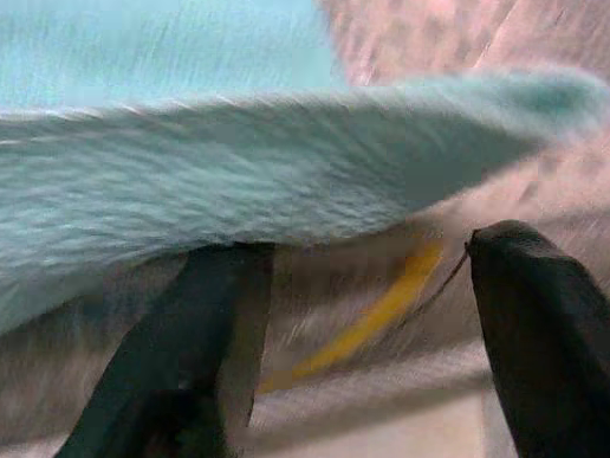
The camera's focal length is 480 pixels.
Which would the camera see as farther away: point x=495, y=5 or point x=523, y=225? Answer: point x=495, y=5
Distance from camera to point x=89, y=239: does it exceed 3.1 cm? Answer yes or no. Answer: yes
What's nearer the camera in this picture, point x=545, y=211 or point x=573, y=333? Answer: point x=573, y=333
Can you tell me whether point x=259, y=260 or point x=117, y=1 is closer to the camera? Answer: point x=259, y=260
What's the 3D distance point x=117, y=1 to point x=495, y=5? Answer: about 14.0 cm
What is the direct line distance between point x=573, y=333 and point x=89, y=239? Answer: about 6.9 cm
